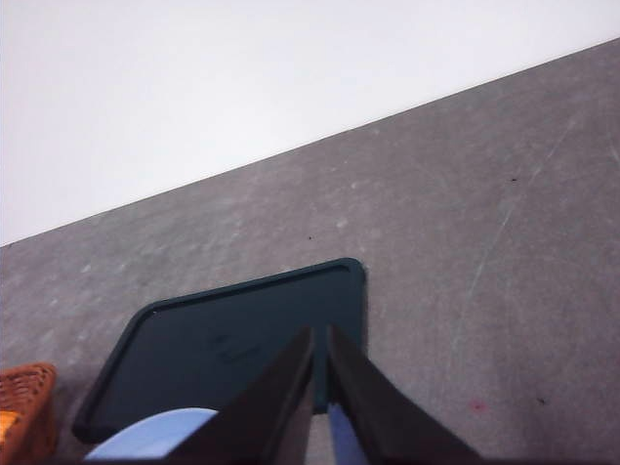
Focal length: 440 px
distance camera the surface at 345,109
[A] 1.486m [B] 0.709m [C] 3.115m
B

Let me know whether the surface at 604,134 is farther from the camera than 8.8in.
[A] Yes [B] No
A

